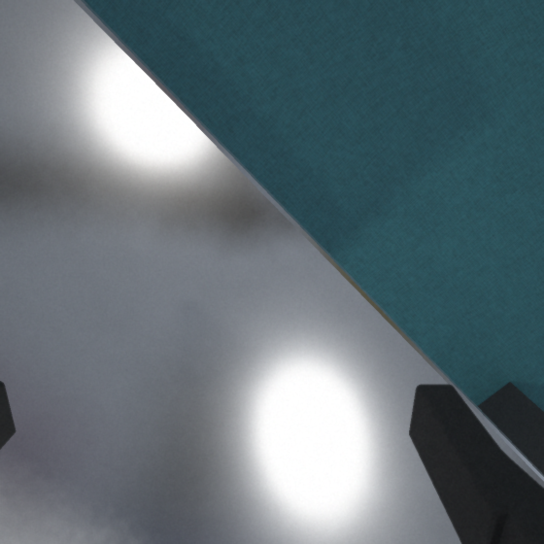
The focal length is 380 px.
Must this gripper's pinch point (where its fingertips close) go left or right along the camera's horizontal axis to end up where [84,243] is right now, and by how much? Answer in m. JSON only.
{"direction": "left", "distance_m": 0.080}

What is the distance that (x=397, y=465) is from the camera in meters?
0.244

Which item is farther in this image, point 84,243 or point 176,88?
point 176,88

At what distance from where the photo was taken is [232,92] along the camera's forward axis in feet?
3.130

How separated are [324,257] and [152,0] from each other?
3.214ft

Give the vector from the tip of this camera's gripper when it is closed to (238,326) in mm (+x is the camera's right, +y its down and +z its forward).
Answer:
(-4, -2, 119)

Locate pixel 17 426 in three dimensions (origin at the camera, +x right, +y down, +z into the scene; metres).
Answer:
(-0.149, 0.090, 0.221)

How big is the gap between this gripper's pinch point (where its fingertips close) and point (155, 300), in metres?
0.122

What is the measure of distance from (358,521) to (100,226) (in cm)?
24.9

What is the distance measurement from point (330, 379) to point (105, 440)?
0.140 m

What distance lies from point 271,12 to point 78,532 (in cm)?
103.6

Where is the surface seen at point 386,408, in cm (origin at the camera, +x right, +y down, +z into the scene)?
(6.9, 8.3, 23.0)

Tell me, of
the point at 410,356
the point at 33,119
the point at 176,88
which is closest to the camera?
the point at 33,119

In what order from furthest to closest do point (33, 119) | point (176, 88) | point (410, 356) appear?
1. point (176, 88)
2. point (410, 356)
3. point (33, 119)

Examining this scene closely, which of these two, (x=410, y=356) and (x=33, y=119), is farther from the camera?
(x=410, y=356)

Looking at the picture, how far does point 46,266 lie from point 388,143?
0.981m

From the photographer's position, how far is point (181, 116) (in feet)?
0.574

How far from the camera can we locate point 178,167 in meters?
0.182

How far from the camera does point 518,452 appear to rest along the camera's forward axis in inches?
9.74

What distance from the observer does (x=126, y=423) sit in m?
0.224

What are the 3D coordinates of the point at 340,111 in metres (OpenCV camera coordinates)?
(0.177, -0.415, 0.980)

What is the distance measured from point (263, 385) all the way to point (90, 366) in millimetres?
98

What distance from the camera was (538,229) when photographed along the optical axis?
1105 mm

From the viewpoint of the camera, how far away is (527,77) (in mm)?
977

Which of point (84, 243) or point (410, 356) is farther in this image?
point (410, 356)

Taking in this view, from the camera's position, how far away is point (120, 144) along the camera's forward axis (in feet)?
0.581
